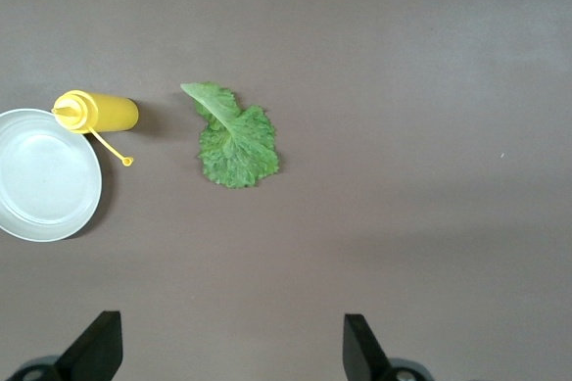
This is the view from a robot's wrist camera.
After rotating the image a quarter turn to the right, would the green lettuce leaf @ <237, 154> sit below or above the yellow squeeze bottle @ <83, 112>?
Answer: Below.
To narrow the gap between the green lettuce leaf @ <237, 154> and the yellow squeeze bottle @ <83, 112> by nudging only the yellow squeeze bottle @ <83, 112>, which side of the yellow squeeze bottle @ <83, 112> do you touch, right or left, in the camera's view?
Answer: Left.
